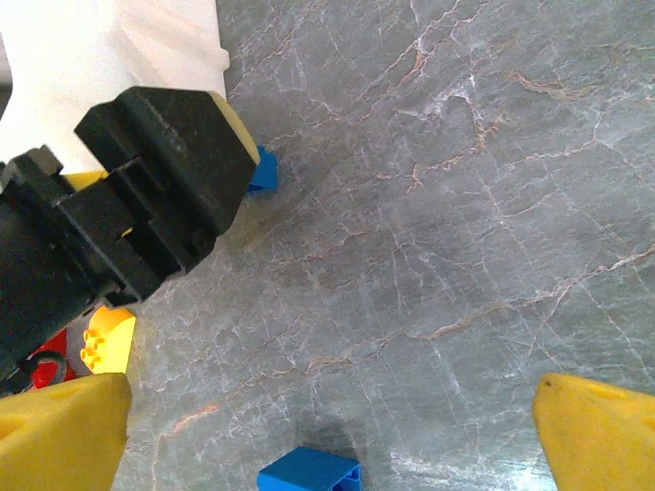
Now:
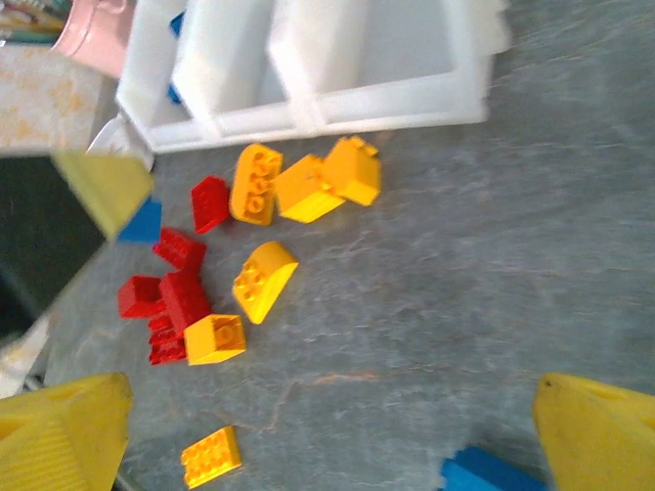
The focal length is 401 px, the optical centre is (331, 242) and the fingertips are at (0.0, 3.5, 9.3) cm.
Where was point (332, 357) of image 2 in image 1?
[181, 400]
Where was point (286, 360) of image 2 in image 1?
[149, 417]
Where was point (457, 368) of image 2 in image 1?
[271, 374]
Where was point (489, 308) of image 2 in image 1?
[278, 307]
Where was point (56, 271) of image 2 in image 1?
out of view
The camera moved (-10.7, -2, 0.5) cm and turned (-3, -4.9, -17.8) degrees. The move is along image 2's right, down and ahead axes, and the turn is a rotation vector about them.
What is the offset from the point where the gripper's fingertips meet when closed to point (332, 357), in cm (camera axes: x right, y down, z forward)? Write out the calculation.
Same point in image 1: (181, 400)
Lens distortion: small
Without the rotation = (181, 400) rotated by (3, 4.9, 17.8) degrees = (185, 327)
Shift in x = 185 - 332 = -147 px
Pixels from centre = 185 - 331 = -146 px
Depth = (focal length * move right - pixels from centre * move ahead) / shift = (401 * (-10.7) - (-146) * 0.5) / (-147) = (-4290.7 - (-73)) / (-147) = -4217.7 / (-147) = 28.7 cm
Right of the camera = (x - centre x) * depth / focal length = (332 - 331) * 28.7 / 401 = 0.1 cm
Down from the camera = (y - centre y) * depth / focal length = (357 - 242) * 28.7 / 401 = 8.2 cm
Offset = (right, down, depth) - fingertips = (0.1, 8.2, 28.7) - (0.0, 3.5, 9.3) = (0.1, 4.7, 19.4) cm
Would the fingertips close on that exact spot? no
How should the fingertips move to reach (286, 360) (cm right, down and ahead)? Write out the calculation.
Same point in image 1: (149, 417)
Lens distortion: small
Without the rotation = (149, 417) rotated by (3, 4.9, 17.8) degrees = (153, 332)
Shift in x = 153 - 286 = -133 px
Pixels from centre = 153 - 331 = -178 px
Depth = (focal length * move right - pixels from centre * move ahead) / shift = (401 * (-10.7) - (-178) * 0.5) / (-133) = (-4290.7 - (-89)) / (-133) = -4201.7 / (-133) = 31.6 cm
Right of the camera = (x - centre x) * depth / focal length = (286 - 331) * 31.6 / 401 = -3.5 cm
Down from the camera = (y - centre y) * depth / focal length = (360 - 242) * 31.6 / 401 = 9.3 cm
Offset = (right, down, depth) - fingertips = (-3.5, 9.3, 31.6) - (0.0, 3.5, 9.3) = (-3.5, 5.8, 22.3) cm
Would the fingertips close on that exact spot? no
